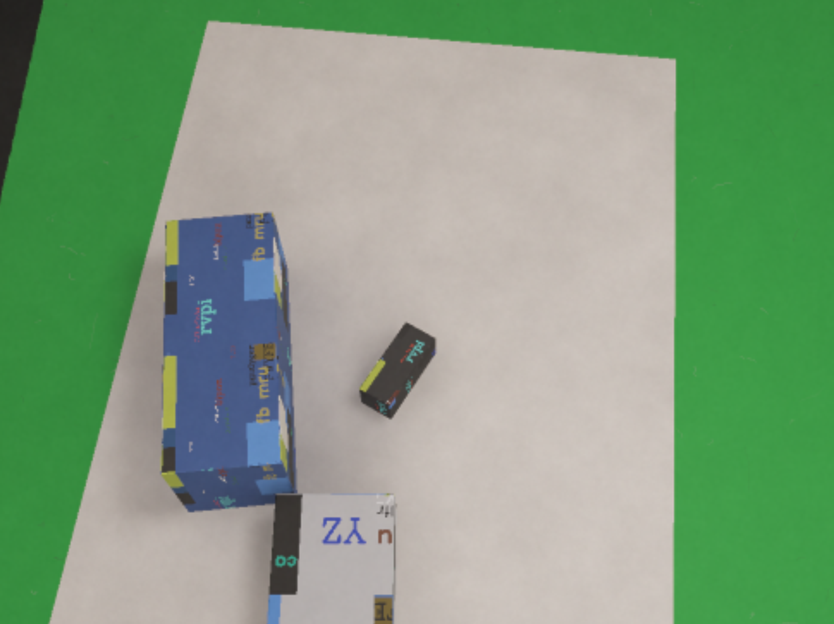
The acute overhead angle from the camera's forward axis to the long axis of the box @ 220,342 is 3 deg.
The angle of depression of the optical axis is 63 deg.
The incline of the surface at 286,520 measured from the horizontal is 0 deg.
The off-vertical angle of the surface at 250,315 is 90 deg.
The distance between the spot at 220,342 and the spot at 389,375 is 11.7 cm.
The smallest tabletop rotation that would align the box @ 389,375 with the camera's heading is 34 deg.
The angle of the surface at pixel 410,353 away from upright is 89 deg.
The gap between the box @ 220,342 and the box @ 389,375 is 4.7 cm.
